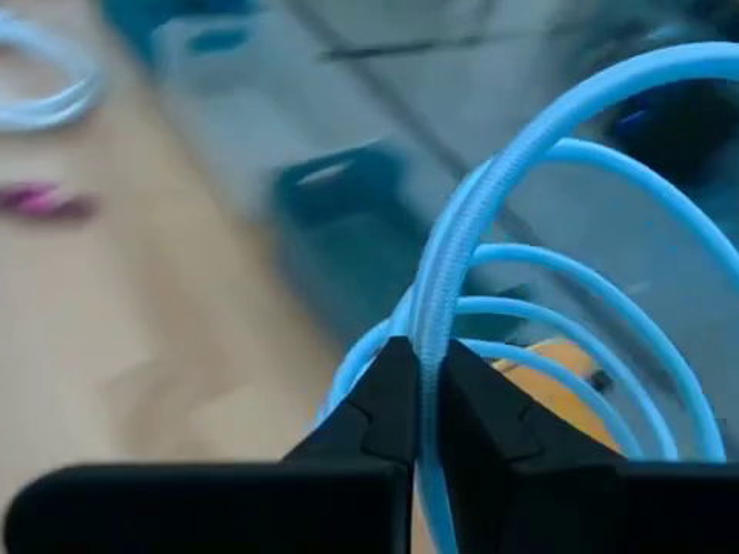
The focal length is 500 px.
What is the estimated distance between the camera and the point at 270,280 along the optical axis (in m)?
0.421

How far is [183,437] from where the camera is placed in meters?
0.327

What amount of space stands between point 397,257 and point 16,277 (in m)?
0.297

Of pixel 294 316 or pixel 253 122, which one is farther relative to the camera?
pixel 253 122

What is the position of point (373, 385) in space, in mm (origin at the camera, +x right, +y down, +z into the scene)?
(1, 17, 80)

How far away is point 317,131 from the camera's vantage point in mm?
541

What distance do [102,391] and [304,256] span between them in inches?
7.44

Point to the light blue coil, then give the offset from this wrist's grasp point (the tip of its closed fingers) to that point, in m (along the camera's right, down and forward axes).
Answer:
(425, 342), offset (-0.002, -0.005, -0.013)

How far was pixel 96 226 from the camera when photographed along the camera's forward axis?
0.398m

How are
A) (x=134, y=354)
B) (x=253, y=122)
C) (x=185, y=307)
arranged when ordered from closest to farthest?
(x=134, y=354)
(x=185, y=307)
(x=253, y=122)

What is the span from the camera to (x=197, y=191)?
453 millimetres

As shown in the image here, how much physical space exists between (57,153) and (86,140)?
0.092 ft

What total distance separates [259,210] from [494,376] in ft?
1.259

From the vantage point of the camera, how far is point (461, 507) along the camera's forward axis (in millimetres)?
81

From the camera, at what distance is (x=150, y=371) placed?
346mm

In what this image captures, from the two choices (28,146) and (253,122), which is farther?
(253,122)

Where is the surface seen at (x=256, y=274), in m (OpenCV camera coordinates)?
(-0.094, -0.002, 0.420)

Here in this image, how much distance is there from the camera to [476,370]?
8.7cm
